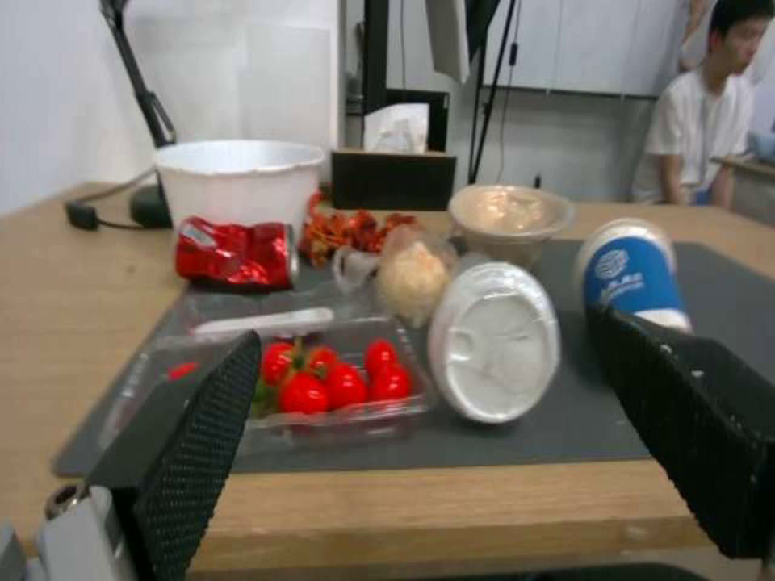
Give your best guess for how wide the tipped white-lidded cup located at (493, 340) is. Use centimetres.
Edge to edge, the tipped white-lidded cup located at (493, 340) spans 8.3 cm.
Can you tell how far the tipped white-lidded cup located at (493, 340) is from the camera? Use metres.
The tipped white-lidded cup located at (493, 340) appears at a camera distance of 0.253 m.
